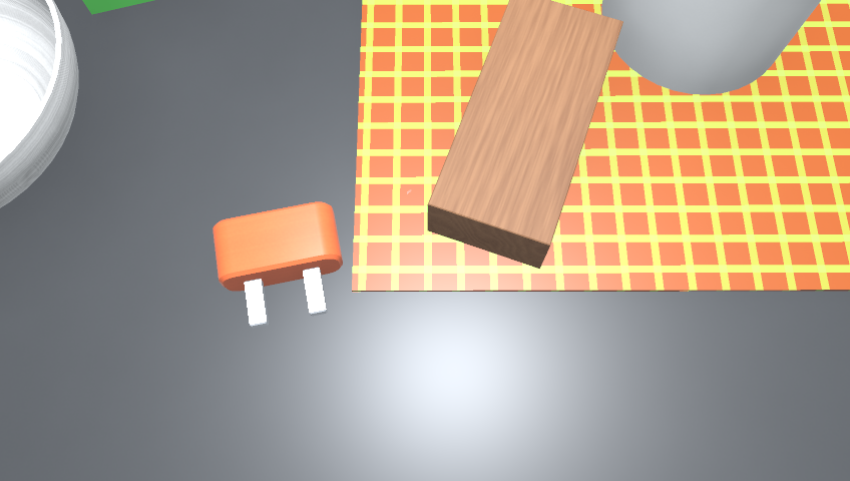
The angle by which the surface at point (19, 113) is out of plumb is 90°.
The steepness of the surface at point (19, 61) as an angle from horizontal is 35°.
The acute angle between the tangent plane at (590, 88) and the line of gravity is 90°.
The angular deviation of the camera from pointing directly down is 21°.
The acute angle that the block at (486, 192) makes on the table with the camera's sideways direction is 70°.
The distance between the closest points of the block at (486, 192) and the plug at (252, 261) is 35 millimeters.
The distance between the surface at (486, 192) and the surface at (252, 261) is 89 millimeters.
